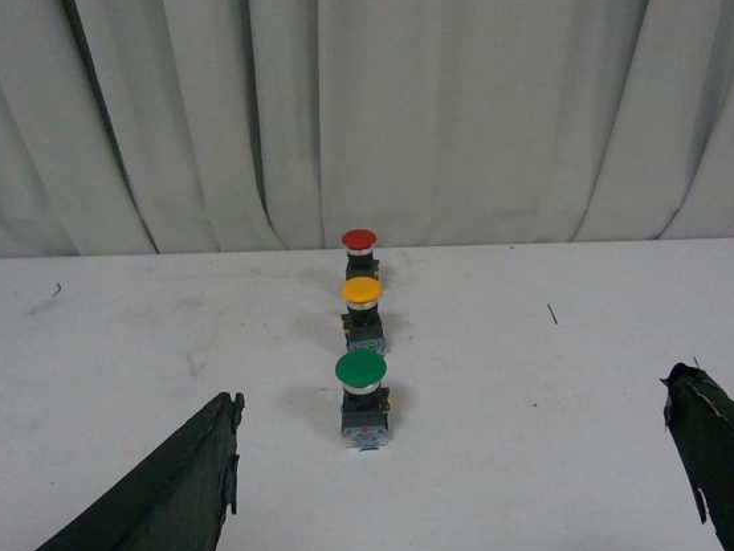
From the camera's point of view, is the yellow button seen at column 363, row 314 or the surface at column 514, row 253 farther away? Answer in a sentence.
Seen from the camera, of the surface at column 514, row 253 and the yellow button seen at column 363, row 314 the further one is the surface at column 514, row 253.
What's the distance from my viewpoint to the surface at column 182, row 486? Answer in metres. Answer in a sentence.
In this image, the depth of the surface at column 182, row 486 is roughly 0.079 metres.
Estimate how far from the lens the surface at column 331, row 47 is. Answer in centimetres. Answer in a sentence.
The surface at column 331, row 47 lies at roughly 54.6 centimetres from the camera.
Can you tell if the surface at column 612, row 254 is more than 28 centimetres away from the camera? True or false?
True.
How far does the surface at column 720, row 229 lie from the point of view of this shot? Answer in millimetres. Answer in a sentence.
Along the camera's viewing axis, the surface at column 720, row 229 is 667 millimetres out.
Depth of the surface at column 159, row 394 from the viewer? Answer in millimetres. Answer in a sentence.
From the viewpoint of this photo, the surface at column 159, row 394 is 488 millimetres away.
